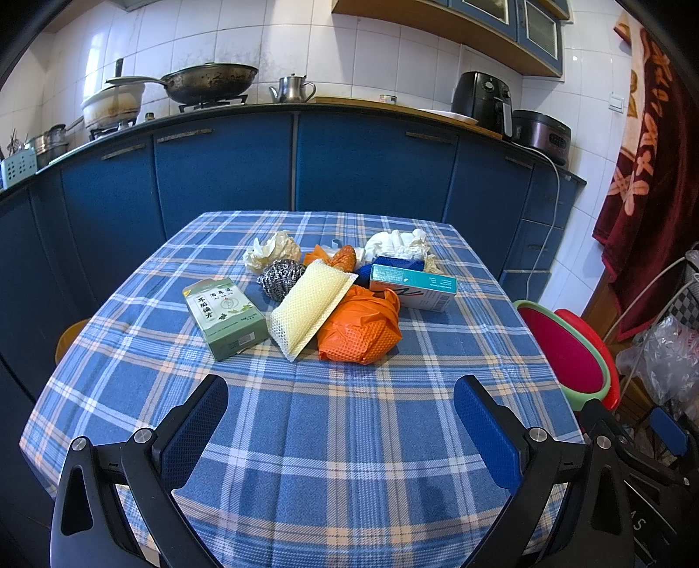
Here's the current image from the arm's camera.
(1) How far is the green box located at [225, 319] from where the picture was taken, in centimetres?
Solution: 22.2 centimetres
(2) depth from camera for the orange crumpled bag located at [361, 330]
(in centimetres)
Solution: 21.2 centimetres
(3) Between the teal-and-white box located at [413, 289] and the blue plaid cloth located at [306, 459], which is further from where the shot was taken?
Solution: the teal-and-white box
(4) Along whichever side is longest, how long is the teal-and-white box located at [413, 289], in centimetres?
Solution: 8.9 centimetres
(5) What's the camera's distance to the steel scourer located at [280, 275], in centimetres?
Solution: 26.7 centimetres
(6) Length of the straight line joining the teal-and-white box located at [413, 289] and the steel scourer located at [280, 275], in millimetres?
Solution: 134 millimetres
